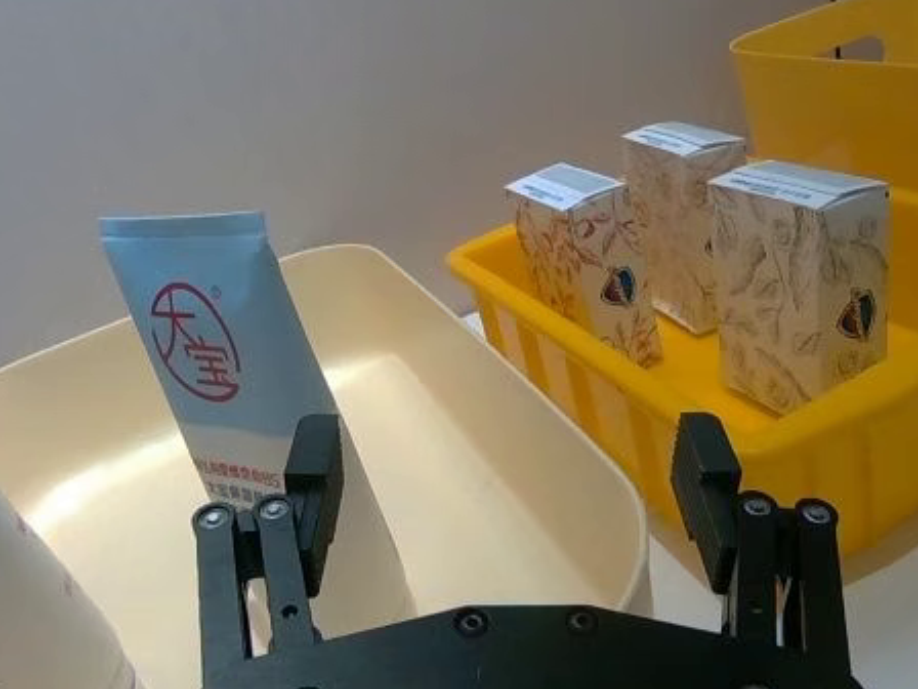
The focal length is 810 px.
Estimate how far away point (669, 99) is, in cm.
54.8
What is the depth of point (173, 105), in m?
0.429
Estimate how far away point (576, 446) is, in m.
0.254
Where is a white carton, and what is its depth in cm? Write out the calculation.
Position in the image: (800, 234)
Edges: (718, 291), (888, 281)
Span in pixels = √((888 − 718)² + (291 − 281)²) = 170 px
True span ≈ 6.7 cm
Distance from the camera = focal length × true span ÷ span in pixels = 810 × 6.7 ÷ 170 = 31.9 cm
